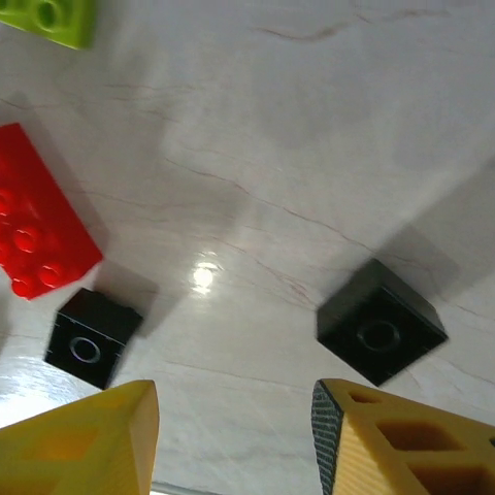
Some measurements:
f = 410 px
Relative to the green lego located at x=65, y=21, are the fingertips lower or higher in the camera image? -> Lower.
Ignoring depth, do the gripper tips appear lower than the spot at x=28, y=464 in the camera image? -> No.
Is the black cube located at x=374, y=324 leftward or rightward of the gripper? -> Right.
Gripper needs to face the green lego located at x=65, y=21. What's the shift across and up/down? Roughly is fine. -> 53 millimeters to the left and 81 millimeters up.
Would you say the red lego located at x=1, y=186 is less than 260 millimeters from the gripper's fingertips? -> Yes.
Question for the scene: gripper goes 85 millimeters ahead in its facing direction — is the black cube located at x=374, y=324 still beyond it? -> No.
